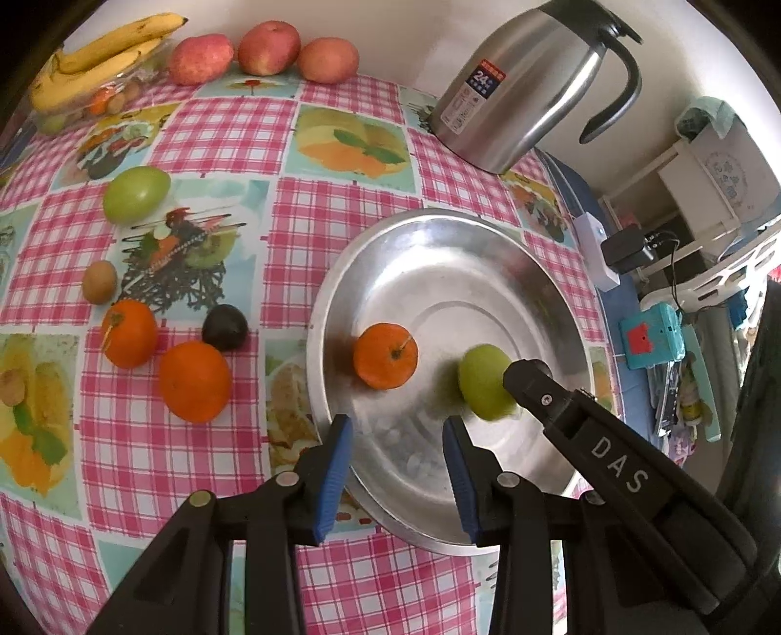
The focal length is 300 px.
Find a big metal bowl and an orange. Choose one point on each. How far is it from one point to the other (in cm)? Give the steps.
Big metal bowl: pixel (439, 234), depth ~ 20.9 cm
Orange: pixel (385, 356), depth ~ 15.8 cm
Difference in the image plane ~ 9.4 cm
Depth difference = 20.9 - 15.8 = 5.1 cm
Straight-line distance = sqrt(difference in the image plane**2 + depth difference**2) = sqrt(9.4**2 + 5.1**2) = 10.7 cm
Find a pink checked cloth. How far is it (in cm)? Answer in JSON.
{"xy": [219, 132], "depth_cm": 17.9}
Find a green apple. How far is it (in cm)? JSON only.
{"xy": [481, 380], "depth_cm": 18.0}
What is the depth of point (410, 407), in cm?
18.6
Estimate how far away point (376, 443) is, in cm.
16.9
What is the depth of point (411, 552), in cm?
15.7
